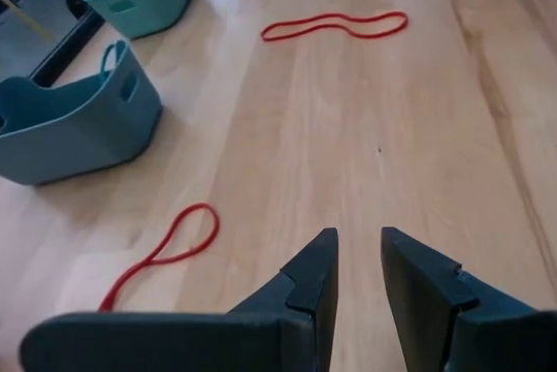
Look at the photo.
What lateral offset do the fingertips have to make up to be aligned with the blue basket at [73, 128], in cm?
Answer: Left by 19.2 cm
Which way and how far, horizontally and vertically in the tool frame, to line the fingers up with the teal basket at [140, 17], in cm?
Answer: Left by 24.3 cm / up by 11.6 cm
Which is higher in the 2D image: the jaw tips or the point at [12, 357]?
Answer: The jaw tips
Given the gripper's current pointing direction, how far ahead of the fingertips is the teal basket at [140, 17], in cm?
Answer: 36.0 cm
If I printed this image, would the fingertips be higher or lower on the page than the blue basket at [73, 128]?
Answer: Lower
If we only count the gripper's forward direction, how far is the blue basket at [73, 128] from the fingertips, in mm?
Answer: 140 mm
